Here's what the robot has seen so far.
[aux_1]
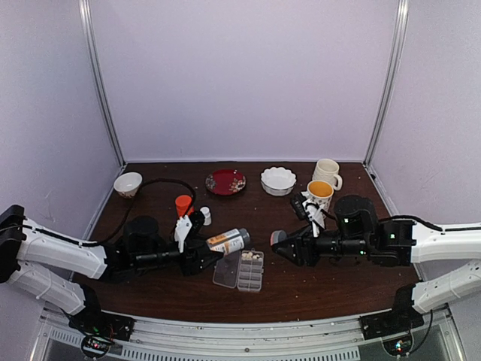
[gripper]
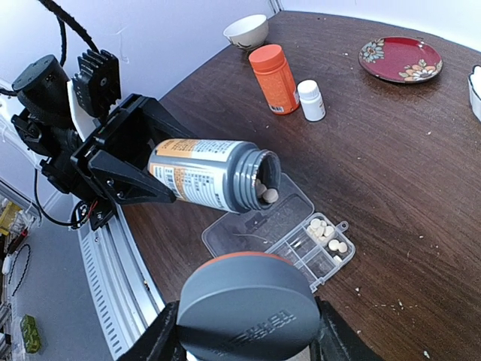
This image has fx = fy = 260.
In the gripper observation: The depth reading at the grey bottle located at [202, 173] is 17.2 cm.
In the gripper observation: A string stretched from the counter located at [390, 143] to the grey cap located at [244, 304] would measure 31.5 cm.
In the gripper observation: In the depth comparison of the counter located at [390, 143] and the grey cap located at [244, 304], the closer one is the grey cap.
